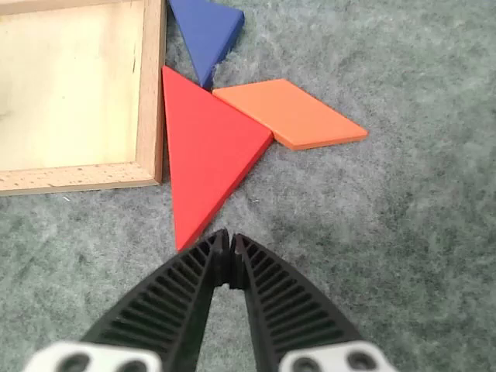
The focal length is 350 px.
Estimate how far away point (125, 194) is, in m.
0.169
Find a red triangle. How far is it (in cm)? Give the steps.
Pixel: (215, 142)
Edge pixels: (169, 158), (264, 151)
Size in the image = √((264 - 169)² + (158 - 151)²) = 95 px
True size ≈ 4.4 cm
Depth = focal length · true size / size in the image = 350 · 4.4 / 95 = 16.2 cm
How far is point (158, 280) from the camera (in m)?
0.101
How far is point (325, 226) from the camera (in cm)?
15.6
